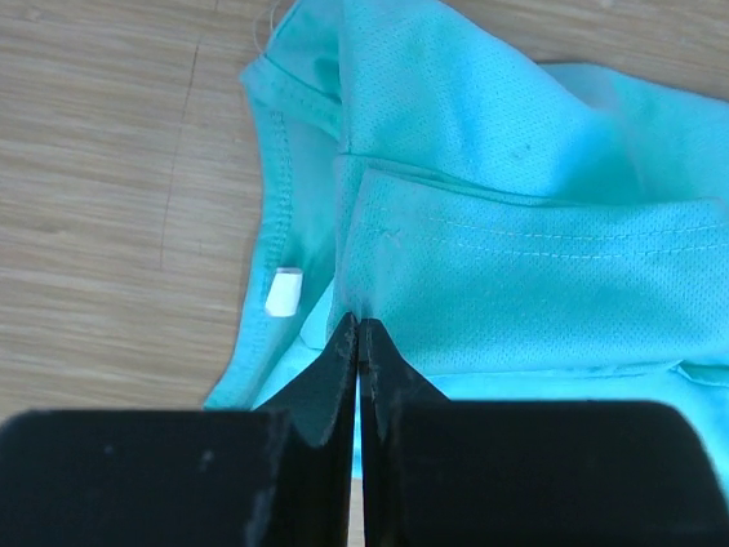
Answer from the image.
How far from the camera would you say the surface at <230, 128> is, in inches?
8.3 inches
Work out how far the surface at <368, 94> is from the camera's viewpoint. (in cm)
17.4 centimetres
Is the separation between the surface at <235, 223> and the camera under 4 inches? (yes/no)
No
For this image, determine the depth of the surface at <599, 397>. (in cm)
25.1 centimetres
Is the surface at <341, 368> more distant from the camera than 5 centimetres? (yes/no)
Yes
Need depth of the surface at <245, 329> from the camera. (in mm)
248 millimetres
